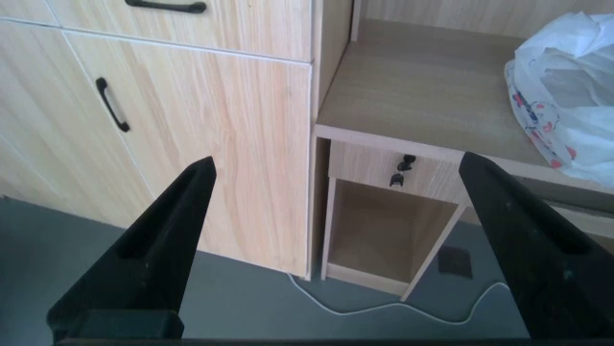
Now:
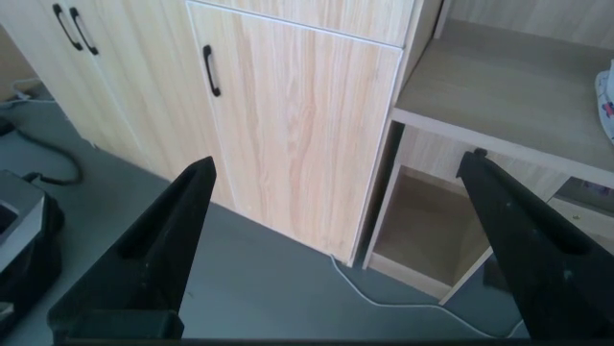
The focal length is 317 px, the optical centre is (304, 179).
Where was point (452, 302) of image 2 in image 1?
[412, 296]
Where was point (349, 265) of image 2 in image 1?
[307, 279]
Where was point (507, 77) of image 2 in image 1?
[425, 75]
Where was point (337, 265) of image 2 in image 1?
[295, 281]
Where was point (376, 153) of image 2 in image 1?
[308, 170]
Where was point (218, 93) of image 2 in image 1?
[126, 128]
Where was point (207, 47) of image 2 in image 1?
[101, 80]
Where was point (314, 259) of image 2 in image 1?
[270, 280]
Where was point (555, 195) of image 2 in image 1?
hidden
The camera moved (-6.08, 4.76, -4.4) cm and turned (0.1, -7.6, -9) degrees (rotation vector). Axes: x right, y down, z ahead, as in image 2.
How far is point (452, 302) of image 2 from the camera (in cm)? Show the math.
Match in image 1: (412, 296)
Lens distortion: small
Without the rotation = (412, 296) rotated by (-0.1, 7.6, 9) degrees = (440, 322)
Disparity in y = 322 − 302 = 20 px
Pixels from centre = 322 − 179 = 143 px
Depth = (focal length × move down − pixels from centre × move ahead) / disparity = (317 × 4.76 − 143 × (-4.4)) / 20 = (1508.92 − (-629.2)) / 20 = 2138.12 / 20 = 106.9 cm
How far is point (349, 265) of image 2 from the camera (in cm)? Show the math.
Match in image 1: (307, 279)
Lens distortion: small
Without the rotation = (307, 279) rotated by (-0.1, 7.6, 9) degrees = (333, 283)
Disparity in y = 283 − 265 = 18 px
Pixels from centre = 283 − 179 = 104 px
Depth = (focal length × move down − pixels from centre × move ahead) / disparity = (317 × 4.76 − 104 × (-4.4)) / 18 = (1508.92 − (-457.6)) / 18 = 1966.52 / 18 = 109.3 cm
